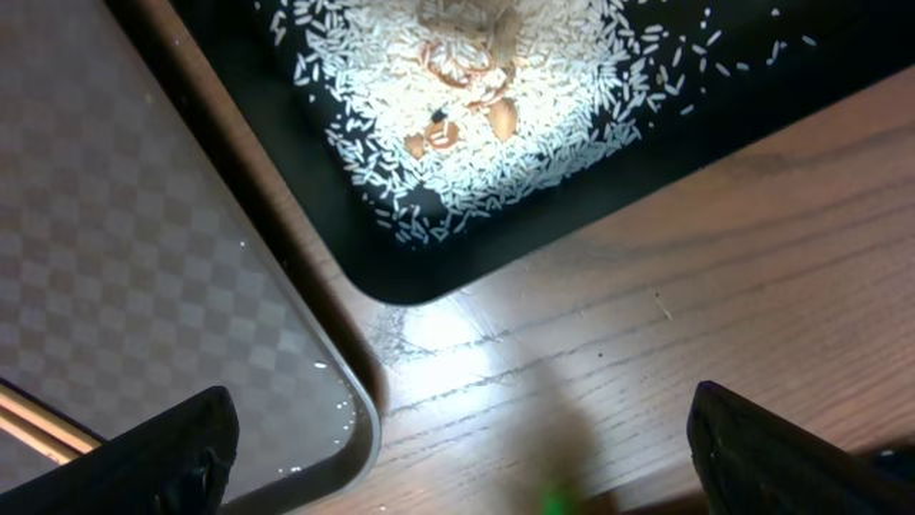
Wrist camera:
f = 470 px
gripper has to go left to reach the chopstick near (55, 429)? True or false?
true
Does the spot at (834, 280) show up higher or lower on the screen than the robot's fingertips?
In the shot, the spot at (834, 280) appears higher than the robot's fingertips.
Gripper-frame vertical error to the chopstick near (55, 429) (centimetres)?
You'd move 11.6 cm down.
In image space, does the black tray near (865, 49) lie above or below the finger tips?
In the shot, the black tray near (865, 49) is above the finger tips.
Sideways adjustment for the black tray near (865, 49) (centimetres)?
Maybe 15.5 cm right.
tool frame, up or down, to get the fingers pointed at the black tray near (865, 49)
You'd move up.
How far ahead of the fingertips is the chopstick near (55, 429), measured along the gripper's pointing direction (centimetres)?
Estimated 11.2 cm.
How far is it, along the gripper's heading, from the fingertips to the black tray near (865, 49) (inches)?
The black tray near (865, 49) is 4.7 in ahead.
